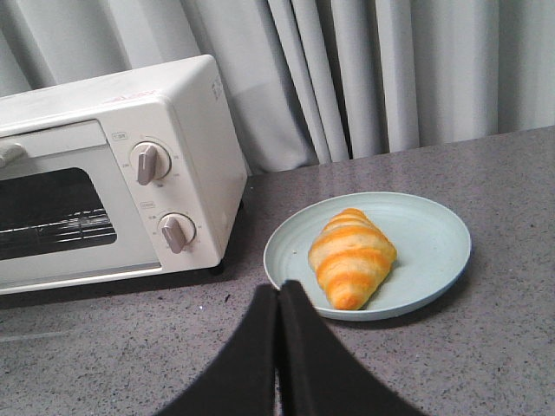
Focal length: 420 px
How far past the fingertips, in the pointing direction, is the pale blue plate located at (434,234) (m)? Roughly is fine. Reply in plain English.
0.30 metres forward.

Looking at this frame, how far are the fingertips from the bread (m)? Roughly is fine. Reply in plain English.
It measures 0.27 metres.

Tell me the sideways offset of the pale blue plate relative to the end effector. I need it in m. Roughly is fine. Reply in plain English.
0.16 metres right or so.

